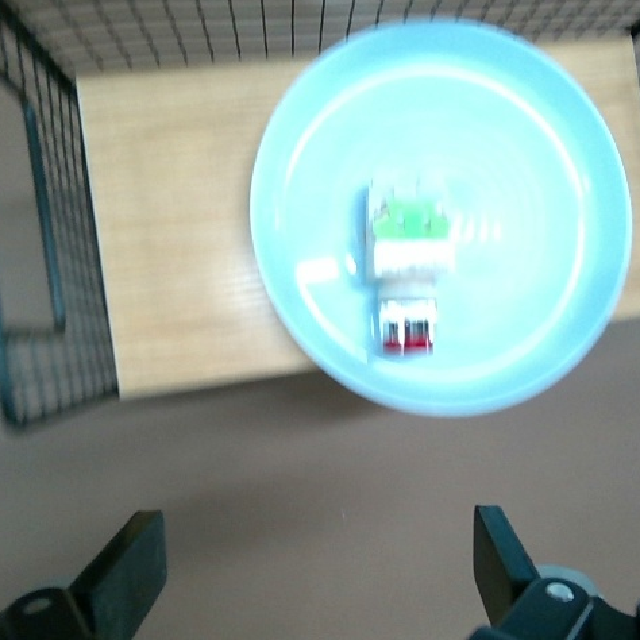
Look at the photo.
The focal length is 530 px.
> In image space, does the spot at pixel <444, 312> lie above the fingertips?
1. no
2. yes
2.
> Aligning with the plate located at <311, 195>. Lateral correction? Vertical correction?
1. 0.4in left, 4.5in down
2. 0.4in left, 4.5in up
2.
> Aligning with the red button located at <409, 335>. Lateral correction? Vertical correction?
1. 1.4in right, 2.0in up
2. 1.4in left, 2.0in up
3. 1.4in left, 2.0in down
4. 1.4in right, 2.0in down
1.
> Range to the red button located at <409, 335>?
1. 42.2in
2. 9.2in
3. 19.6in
2.
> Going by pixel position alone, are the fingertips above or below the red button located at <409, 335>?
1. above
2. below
2.
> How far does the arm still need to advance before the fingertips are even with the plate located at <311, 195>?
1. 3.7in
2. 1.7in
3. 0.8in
1.
